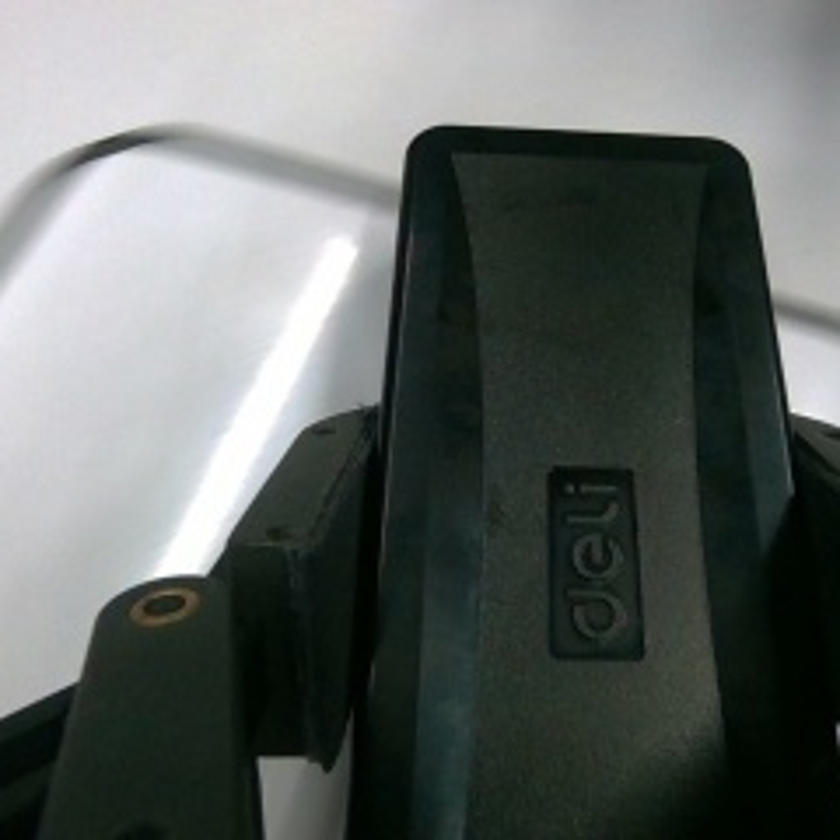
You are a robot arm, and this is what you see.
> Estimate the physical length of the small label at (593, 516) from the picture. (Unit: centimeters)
1.9 cm
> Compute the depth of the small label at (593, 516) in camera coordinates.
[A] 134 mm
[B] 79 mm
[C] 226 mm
B
